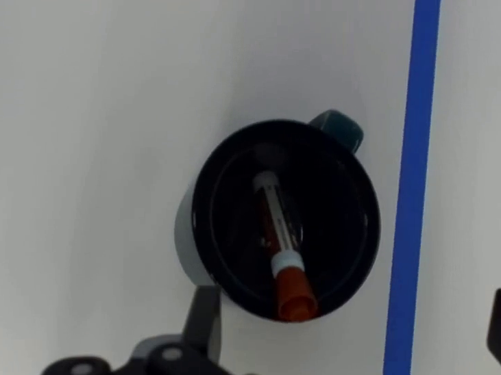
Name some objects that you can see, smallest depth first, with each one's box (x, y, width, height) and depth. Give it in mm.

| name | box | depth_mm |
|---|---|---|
| orange marker | [253, 171, 64, 151] | 240 |
| dark mug | [174, 110, 206, 211] | 298 |

